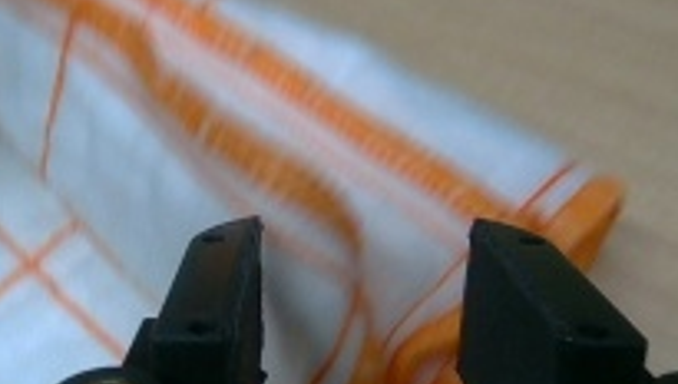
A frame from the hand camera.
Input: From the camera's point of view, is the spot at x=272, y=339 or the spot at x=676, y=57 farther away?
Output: The spot at x=676, y=57.
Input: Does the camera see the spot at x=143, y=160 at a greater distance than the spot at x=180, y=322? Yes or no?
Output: Yes.
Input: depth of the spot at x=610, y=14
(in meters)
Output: Around 0.206 metres.
